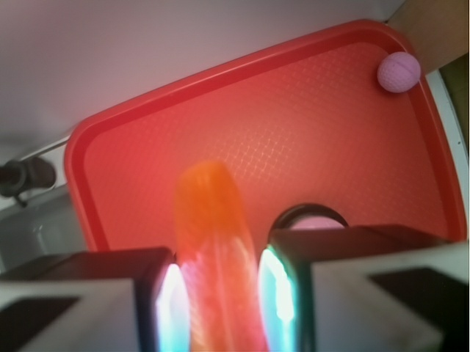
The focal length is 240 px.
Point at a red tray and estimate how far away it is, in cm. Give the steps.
Position in the image: (297, 116)
Edge pixels: (66, 153), (442, 128)
Size in pixels = √((442 − 66)² + (153 − 128)²) = 377 px
Actual size ≈ 42.7 cm
Distance from the camera = focal length × actual size ÷ size in pixels = 240 × 42.7 ÷ 377 = 27.2 cm
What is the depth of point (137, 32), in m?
0.181
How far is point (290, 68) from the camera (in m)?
0.265
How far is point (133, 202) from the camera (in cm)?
28.4
